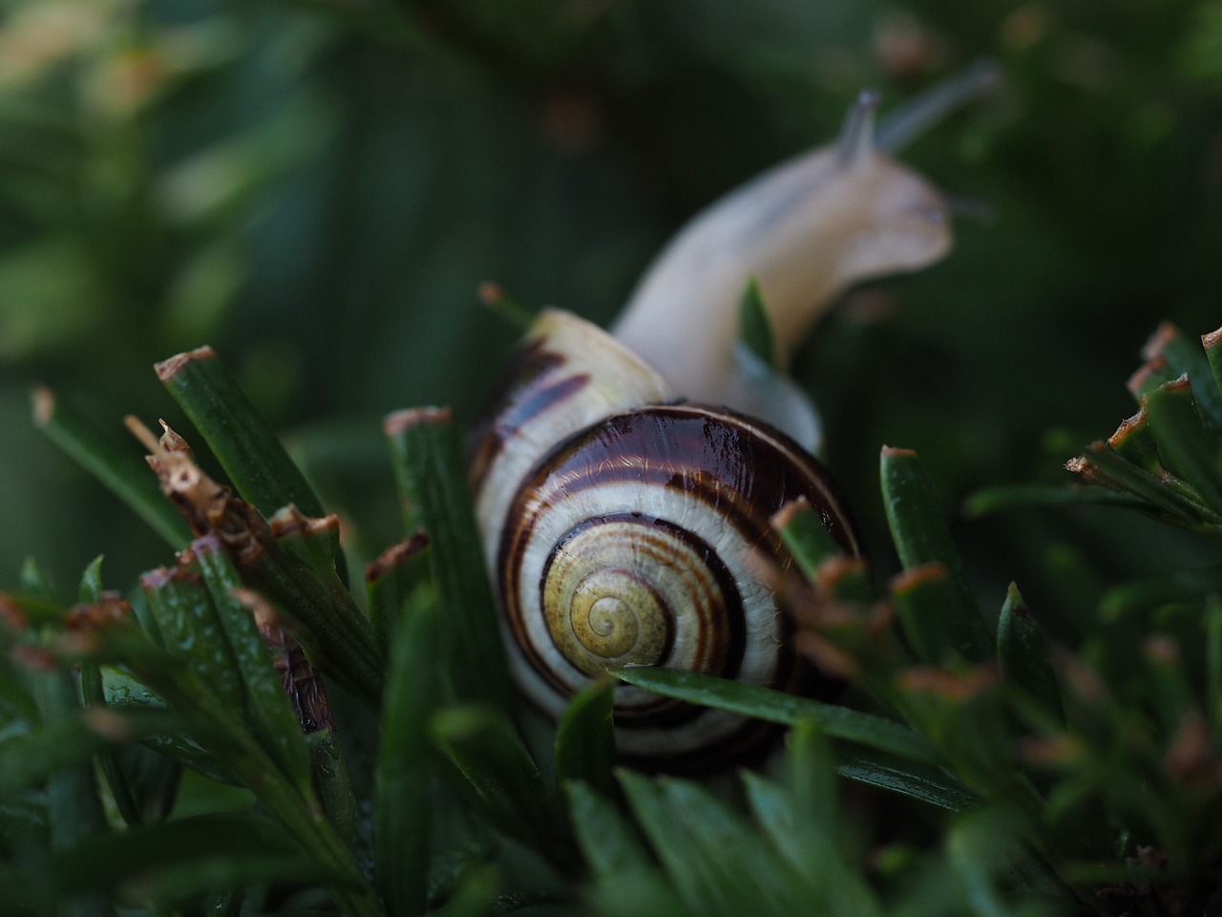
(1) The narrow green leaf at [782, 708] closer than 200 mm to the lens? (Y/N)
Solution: Y
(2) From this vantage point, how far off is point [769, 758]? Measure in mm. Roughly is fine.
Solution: 103
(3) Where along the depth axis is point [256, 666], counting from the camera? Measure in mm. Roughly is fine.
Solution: 83
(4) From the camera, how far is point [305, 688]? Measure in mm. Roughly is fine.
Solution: 90
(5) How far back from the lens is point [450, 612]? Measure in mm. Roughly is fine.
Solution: 96
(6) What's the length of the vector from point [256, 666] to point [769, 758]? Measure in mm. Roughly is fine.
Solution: 36
